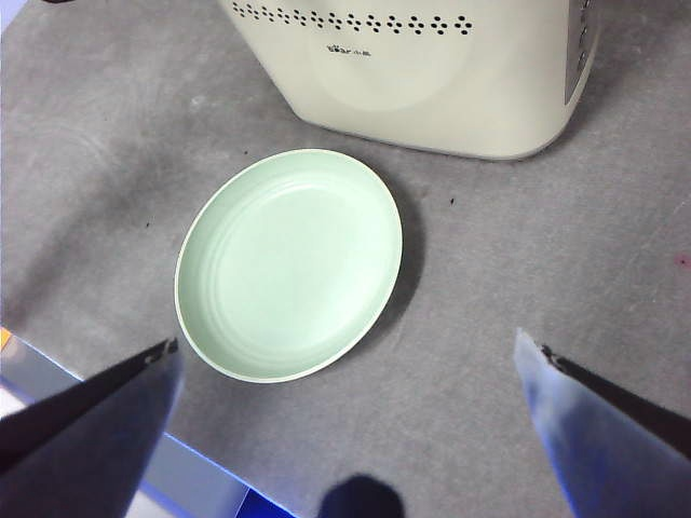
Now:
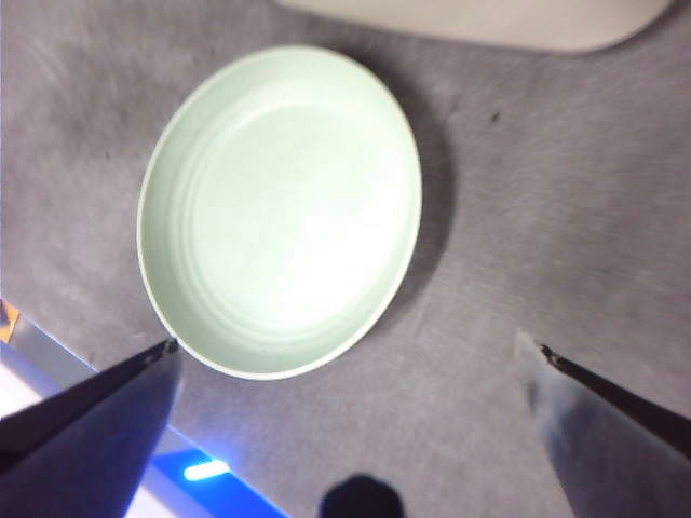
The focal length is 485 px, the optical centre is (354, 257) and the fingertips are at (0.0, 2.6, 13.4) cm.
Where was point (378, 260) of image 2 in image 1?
[367, 295]
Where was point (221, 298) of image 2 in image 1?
[238, 330]
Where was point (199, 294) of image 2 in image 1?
[220, 327]
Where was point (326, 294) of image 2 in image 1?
[325, 321]
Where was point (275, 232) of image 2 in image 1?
[287, 278]
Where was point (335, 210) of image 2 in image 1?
[335, 262]
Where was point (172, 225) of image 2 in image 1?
[202, 273]
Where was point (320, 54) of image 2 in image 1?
[330, 154]
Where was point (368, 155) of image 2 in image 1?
[363, 223]
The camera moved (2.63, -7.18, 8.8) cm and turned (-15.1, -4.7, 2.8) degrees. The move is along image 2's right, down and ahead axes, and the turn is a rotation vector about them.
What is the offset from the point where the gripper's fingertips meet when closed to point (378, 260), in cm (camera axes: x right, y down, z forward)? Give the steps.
Same point in image 1: (367, 295)
Lens distortion: small
With the camera's turn undone = (367, 295) rotated by (15.1, 4.7, -2.8) degrees = (406, 164)
Shift in y = 164 − 260 = -96 px
Pixels from centre = 164 − 257 = -93 px
Depth = (focal length × move down − pixels from centre × move ahead) ÷ shift = (485 × (-7.18) − (-93) × 8.8) ÷ (-96) = (-3482.3 − (-818.4)) ÷ (-96) = -2663.9 ÷ (-96) = 27.7 cm
Right of the camera = (x − centre x) × depth ÷ focal length = (378 − 354) × 27.7 ÷ 485 = 1.4 cm
Down from the camera = (y − centre y) × depth ÷ focal length = (260 − 257) × 27.7 ÷ 485 = 0.2 cm
From the fingertips = (right, down, depth) − fingertips = (1.4, 0.2, 27.7) − (0.0, 2.6, 13.4) = (1.4, -2.4, 14.3) cm
Between the fingers? no
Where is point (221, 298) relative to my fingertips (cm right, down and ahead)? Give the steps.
Same point in image 1: (238, 330)
Lens distortion: small
With the camera's turn undone = (238, 330) rotated by (15.1, 4.7, -2.8) degrees = (281, 206)
Shift in y = 206 − 298 = -92 px
Pixels from centre = 206 − 257 = -51 px
Depth = (focal length × move down − pixels from centre × move ahead) ÷ shift = (485 × (-7.18) − (-51) × 8.8) ÷ (-92) = (-3482.3 − (-448.8)) ÷ (-92) = -3033.5 ÷ (-92) = 33.0 cm
Right of the camera = (x − centre x) × depth ÷ focal length = (221 − 354) × 33.0 ÷ 485 = -9.0 cm
Down from the camera = (y − centre y) × depth ÷ focal length = (298 − 257) × 33.0 ÷ 485 = 2.8 cm
From the fingertips = (right, down, depth) − fingertips = (-9.0, 2.8, 33.0) − (0.0, 2.6, 13.4) = (-9.0, 0.2, 19.6) cm
Between the fingers? no
